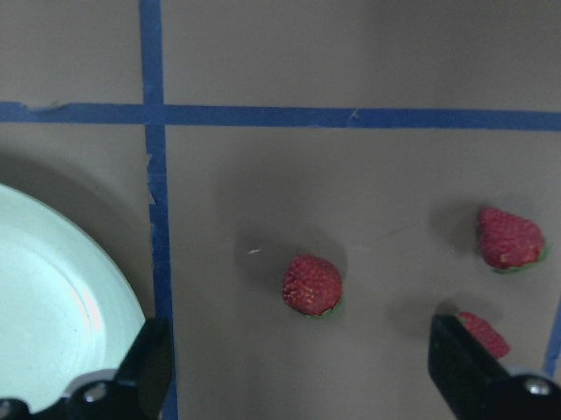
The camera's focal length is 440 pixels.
Looking at the image, is the plate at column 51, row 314 situated on the gripper's left or right?
a: right
b: left
Answer: b
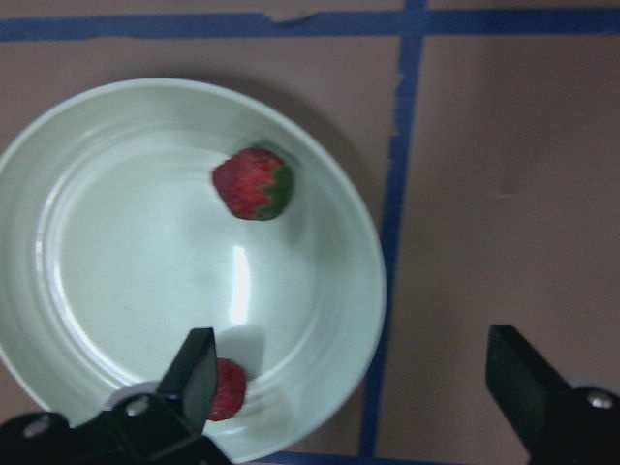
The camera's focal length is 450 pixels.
Looking at the image, is the plate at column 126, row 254 situated on the gripper's left or right?
a: left
b: right
Answer: a
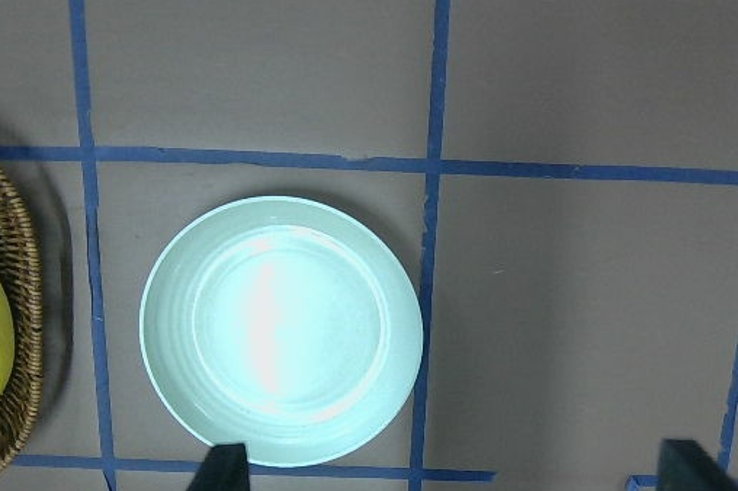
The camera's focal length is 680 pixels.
Looking at the image, is the plate at column 282, row 326 situated on the gripper's left or right?
a: right
b: left
Answer: b
